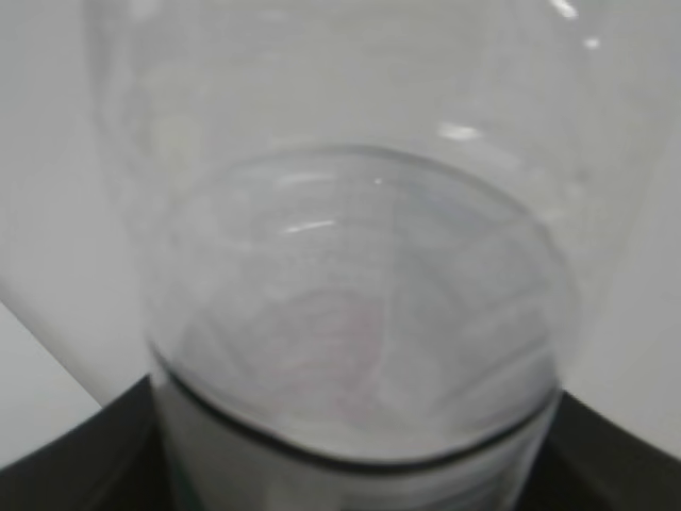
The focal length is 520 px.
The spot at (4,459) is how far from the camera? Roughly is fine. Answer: About 41 cm from the camera.
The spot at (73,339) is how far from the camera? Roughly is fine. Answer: About 53 cm from the camera.
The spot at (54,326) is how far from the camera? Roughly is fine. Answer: About 54 cm from the camera.
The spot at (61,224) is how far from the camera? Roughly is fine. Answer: About 49 cm from the camera.
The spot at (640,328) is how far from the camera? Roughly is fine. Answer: About 32 cm from the camera.
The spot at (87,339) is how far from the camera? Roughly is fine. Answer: About 52 cm from the camera.
